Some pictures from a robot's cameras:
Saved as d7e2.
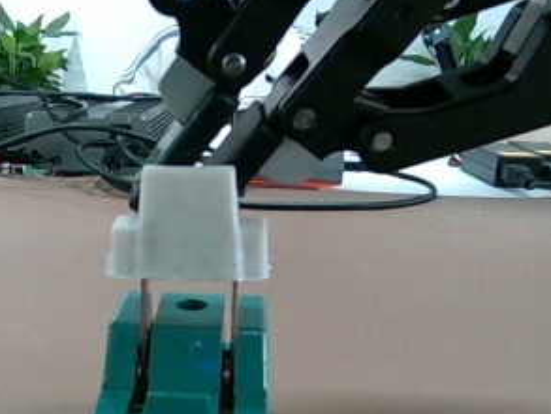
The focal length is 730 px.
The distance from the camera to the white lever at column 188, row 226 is 6.6 inches.
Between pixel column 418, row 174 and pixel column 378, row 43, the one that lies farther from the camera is pixel column 418, row 174.
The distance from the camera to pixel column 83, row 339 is 11.5 inches.
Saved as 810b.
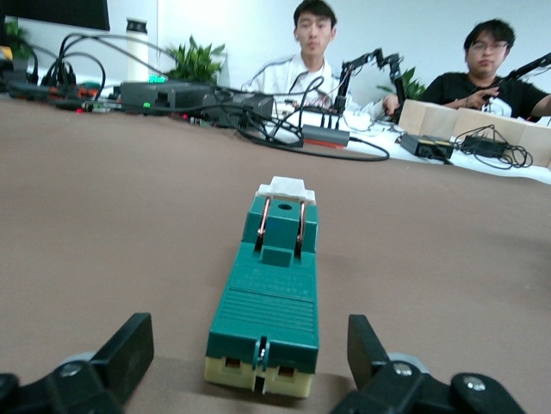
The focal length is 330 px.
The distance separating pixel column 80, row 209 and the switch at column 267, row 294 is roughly 7.6 inches.
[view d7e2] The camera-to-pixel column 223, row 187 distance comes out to 6.8 inches.
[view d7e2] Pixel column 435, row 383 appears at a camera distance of 10.8 inches.
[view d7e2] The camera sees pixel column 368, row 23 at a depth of 7.2 inches.
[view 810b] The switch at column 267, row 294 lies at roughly 6.0 inches from the camera.
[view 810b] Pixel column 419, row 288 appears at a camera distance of 9.0 inches.
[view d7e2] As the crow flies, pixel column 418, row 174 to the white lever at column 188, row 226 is 24.7 inches.
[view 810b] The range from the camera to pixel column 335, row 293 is 8.3 inches.
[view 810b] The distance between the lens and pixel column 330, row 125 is 26.5 inches.
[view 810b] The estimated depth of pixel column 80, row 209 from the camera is 10.4 inches.
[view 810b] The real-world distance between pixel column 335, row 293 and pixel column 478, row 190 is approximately 15.3 inches.
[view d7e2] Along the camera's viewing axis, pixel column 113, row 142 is 25.9 inches out.
